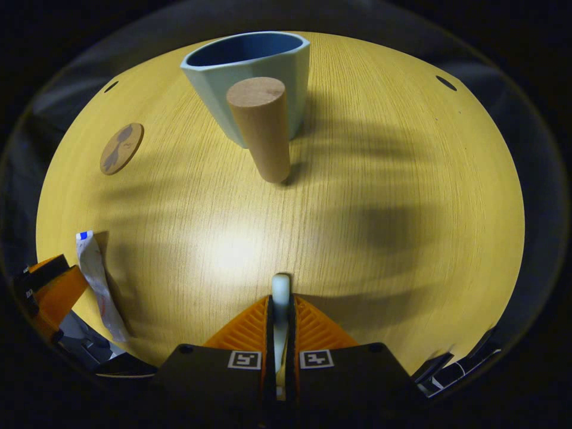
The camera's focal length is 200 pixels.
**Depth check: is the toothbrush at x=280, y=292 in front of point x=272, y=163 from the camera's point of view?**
no

